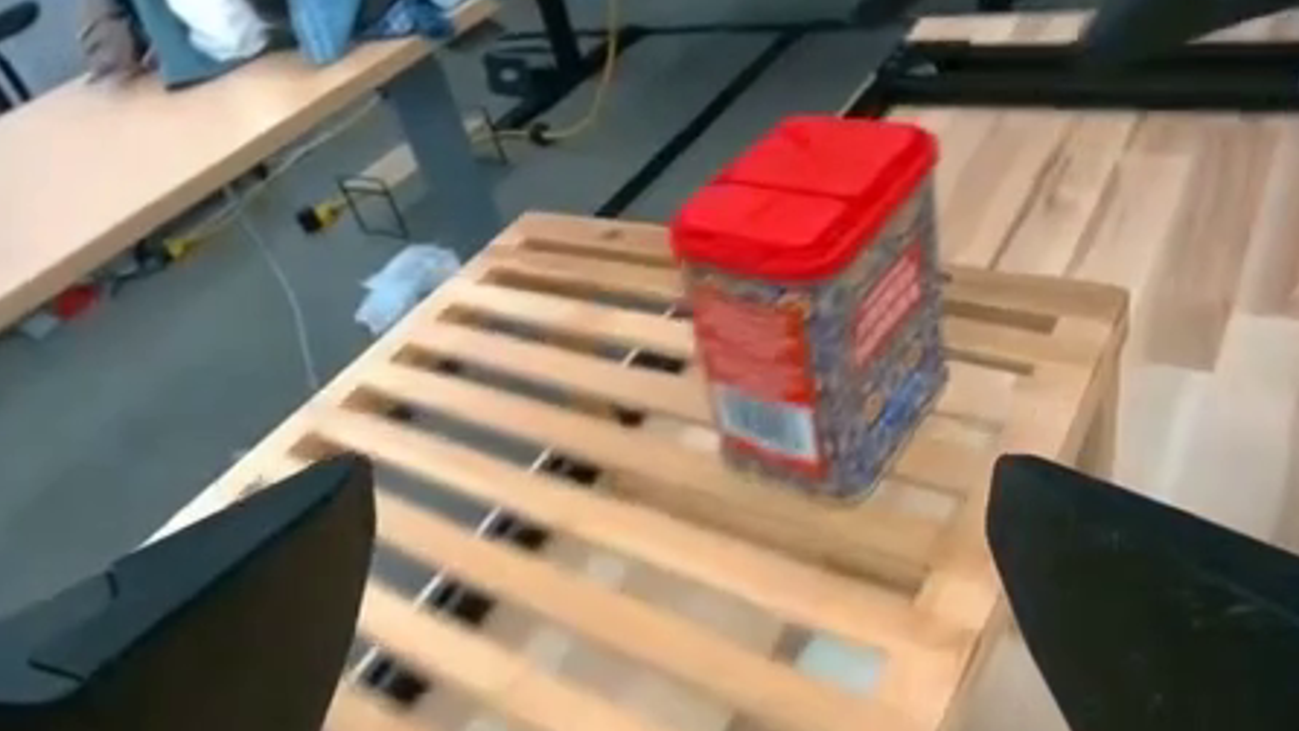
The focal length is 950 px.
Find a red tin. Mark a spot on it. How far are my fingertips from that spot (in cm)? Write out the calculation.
Where the fingertips would meet: at (684, 505), depth ≈ 11.0 cm
Red tin: at (816, 307), depth ≈ 21.5 cm
Ahead = object depth - fingertip depth = 21.5 - 11.0 = 10.5 cm
Right of the fingertips ≈ 4.0 cm
Down from the fingertips ≈ -2.7 cm
Total distance = sqrt(ahead^2 + right^2 + down^2) = sqrt(10.5^2 + 4.0^2 + (-2.7)^2) = 11.6 cm
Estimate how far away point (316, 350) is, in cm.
205.3
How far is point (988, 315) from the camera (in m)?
0.303
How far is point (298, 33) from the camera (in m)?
1.124
